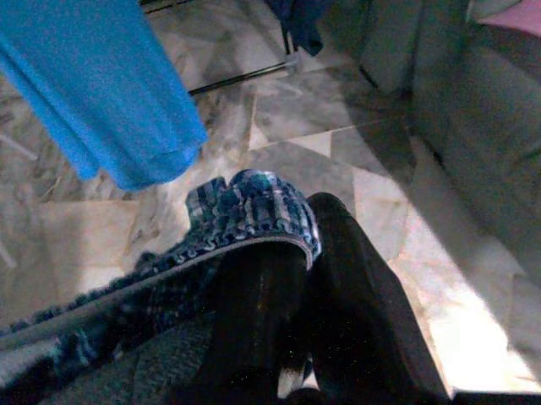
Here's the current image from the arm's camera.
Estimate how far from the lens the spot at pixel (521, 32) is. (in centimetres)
Approximately 49.3 cm.
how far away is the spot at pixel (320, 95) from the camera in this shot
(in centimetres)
Close to 107.9 cm.
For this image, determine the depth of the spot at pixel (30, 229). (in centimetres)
Its depth is about 94.8 cm.
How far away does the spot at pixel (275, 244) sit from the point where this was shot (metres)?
The camera is 0.062 m from the spot at pixel (275, 244).
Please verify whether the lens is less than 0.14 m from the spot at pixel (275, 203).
yes
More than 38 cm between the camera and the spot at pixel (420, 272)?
yes
